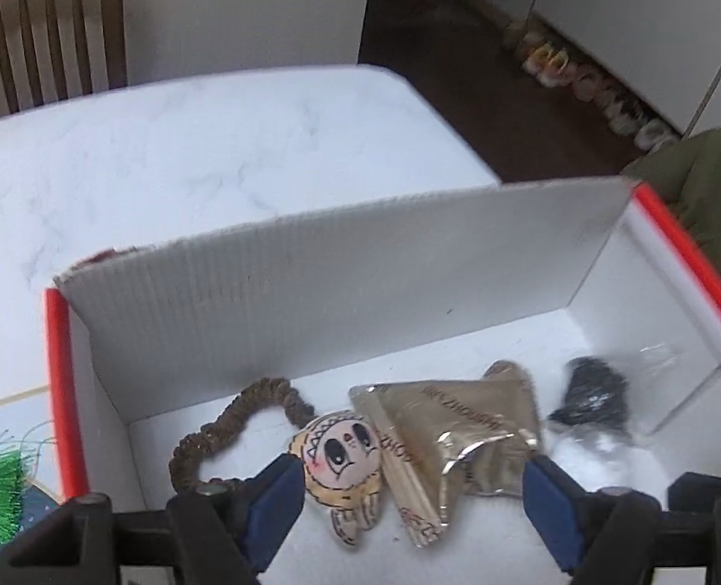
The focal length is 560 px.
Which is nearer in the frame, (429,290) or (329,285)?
(329,285)

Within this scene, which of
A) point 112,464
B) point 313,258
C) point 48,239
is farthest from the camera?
point 48,239

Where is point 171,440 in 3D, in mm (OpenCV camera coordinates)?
(-95, 71, 258)

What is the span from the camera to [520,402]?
0.24 meters

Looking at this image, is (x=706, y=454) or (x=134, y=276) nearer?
(x=134, y=276)

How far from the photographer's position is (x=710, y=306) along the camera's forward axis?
0.23 m

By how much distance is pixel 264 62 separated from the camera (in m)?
1.20

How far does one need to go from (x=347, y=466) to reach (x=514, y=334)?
0.486ft

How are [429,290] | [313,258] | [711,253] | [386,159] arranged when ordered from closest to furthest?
[313,258] < [429,290] < [386,159] < [711,253]

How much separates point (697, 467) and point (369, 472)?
0.585 feet

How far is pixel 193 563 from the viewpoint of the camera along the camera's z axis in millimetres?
73

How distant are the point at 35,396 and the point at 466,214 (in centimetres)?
24.4

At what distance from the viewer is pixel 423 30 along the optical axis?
2.31m

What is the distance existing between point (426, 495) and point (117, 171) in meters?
0.32

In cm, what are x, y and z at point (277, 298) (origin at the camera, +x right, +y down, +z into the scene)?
(-3.6, 0.2, 23.8)

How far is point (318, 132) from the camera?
0.43 meters

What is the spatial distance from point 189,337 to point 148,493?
0.262 feet

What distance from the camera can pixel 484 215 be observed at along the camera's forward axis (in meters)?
0.25

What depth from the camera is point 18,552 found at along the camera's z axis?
0.07m

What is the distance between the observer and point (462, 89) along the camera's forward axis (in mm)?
1991

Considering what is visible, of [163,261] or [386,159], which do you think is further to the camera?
[386,159]

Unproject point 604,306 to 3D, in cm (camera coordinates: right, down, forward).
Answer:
(14.3, 0.7, 30.6)

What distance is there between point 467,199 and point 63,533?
20.0cm
